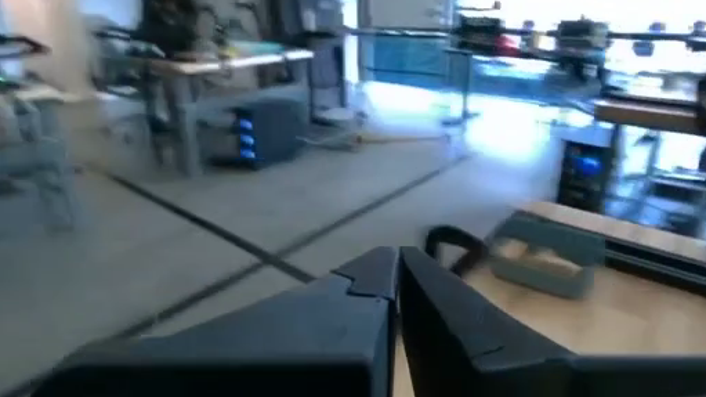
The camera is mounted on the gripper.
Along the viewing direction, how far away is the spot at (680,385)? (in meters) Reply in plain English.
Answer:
I'd say 0.03 m.
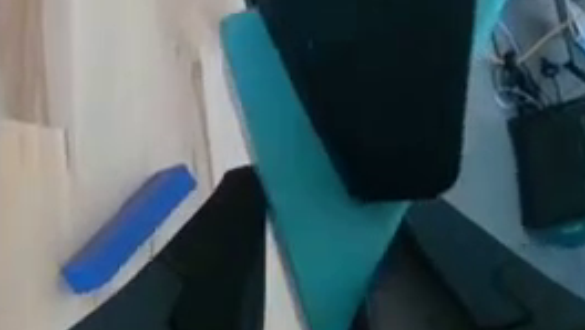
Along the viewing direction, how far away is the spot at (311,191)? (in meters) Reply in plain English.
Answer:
I'd say 0.09 m.
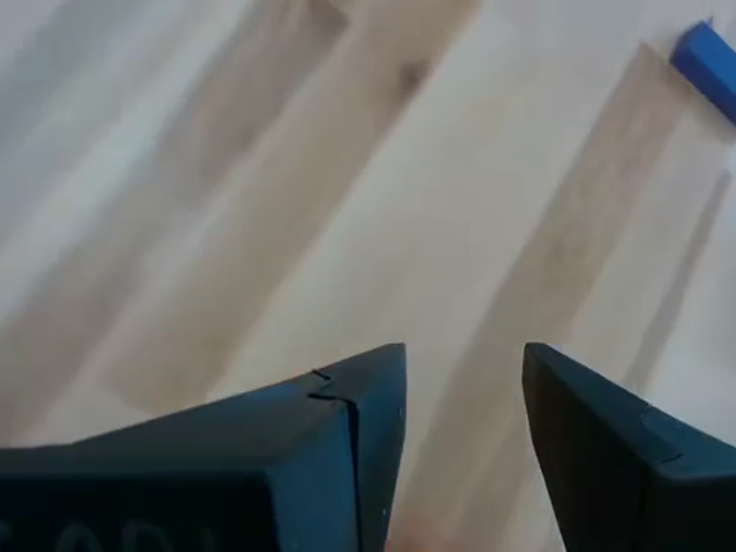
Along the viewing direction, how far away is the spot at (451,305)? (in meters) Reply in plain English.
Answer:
I'd say 0.23 m.
